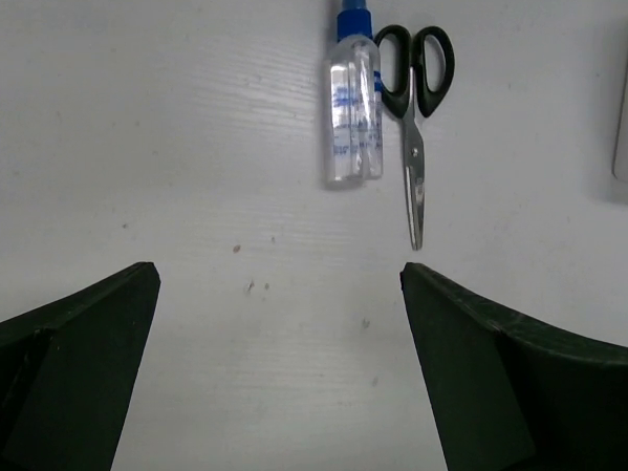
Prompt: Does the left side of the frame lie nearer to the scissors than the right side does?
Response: no

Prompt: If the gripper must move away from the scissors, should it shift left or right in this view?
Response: left

